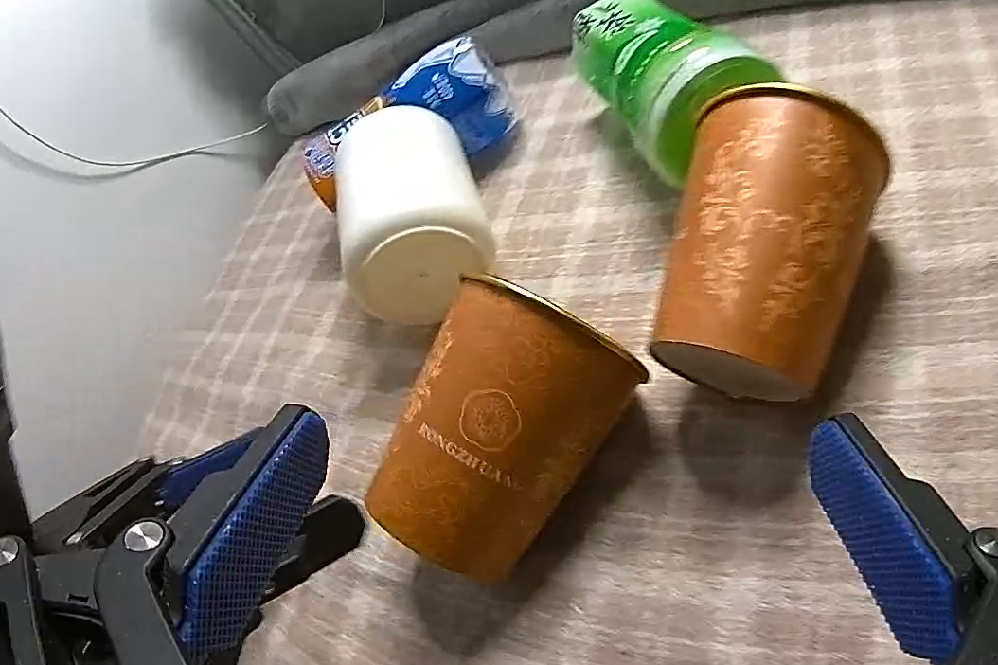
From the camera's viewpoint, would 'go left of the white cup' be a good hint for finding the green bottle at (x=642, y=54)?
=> No.
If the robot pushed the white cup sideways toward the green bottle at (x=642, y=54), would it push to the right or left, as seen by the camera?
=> Right.
